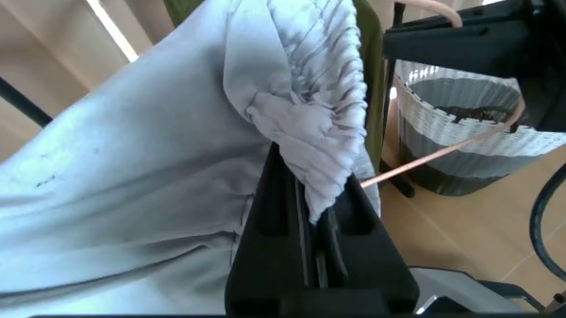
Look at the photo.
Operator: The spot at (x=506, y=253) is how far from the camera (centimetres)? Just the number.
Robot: 108.8
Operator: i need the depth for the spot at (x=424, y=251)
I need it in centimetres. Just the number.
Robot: 112.6
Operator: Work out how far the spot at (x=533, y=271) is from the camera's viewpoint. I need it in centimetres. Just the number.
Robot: 104.9
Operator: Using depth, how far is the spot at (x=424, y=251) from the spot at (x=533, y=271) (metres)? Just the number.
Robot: 0.346
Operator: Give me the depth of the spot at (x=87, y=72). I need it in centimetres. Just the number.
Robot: 64.3
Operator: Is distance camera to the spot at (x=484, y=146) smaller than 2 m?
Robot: Yes
